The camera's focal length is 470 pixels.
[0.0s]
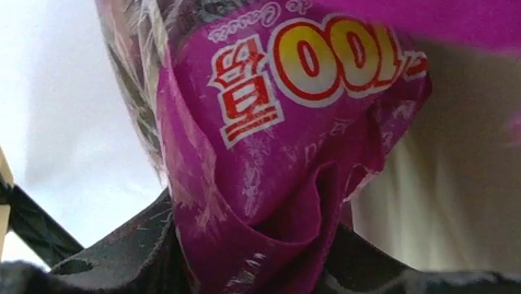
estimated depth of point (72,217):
407 mm
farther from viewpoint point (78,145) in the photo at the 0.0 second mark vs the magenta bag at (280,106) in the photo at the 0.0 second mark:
point (78,145) in the photo at the 0.0 second mark
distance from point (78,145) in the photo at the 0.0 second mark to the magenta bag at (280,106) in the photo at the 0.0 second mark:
362 mm
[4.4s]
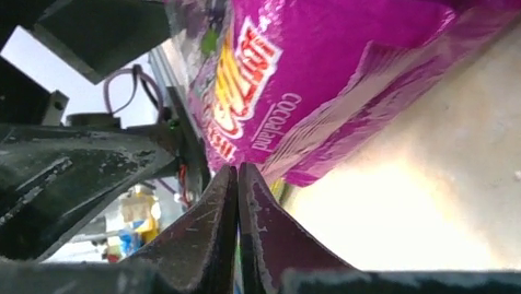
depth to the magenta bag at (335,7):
96 mm
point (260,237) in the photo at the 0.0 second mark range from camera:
76 mm
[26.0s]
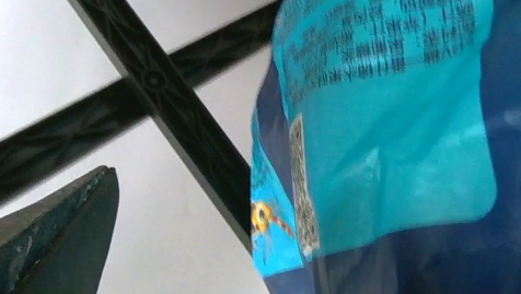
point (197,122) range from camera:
252 mm
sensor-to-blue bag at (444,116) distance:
74 mm
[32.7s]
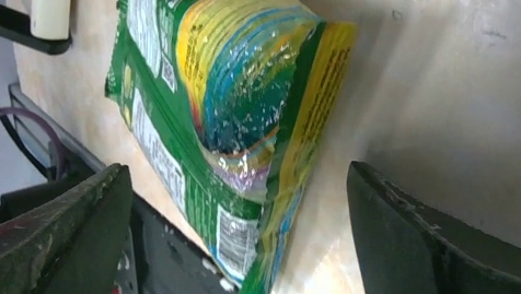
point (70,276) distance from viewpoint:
96 mm
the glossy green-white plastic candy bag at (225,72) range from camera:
137 mm
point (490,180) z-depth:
117 mm
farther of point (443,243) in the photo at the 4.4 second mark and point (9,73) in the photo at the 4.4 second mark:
point (9,73) in the photo at the 4.4 second mark
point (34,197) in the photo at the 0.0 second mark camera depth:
400 mm
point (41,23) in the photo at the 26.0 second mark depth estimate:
321 mm
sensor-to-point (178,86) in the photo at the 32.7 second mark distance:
165 mm
